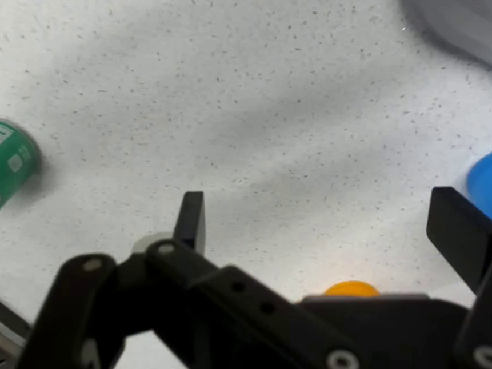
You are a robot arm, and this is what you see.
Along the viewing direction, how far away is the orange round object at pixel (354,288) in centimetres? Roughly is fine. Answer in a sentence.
The estimated depth of the orange round object at pixel (354,288) from the camera is 40 centimetres.
